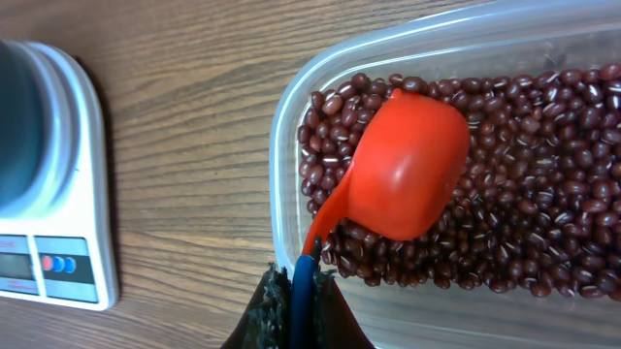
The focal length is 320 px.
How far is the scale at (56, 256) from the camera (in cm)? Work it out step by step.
True span ≈ 21.1 cm
Edges: (59, 49), (59, 304)
Span in pixels = 304 - 49 = 255 px
Distance from the camera = focal length · true span / span in pixels = 320 · 21.1 / 255 = 26.5 cm
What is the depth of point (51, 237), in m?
0.255
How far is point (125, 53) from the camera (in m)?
0.252
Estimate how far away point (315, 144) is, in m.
0.130
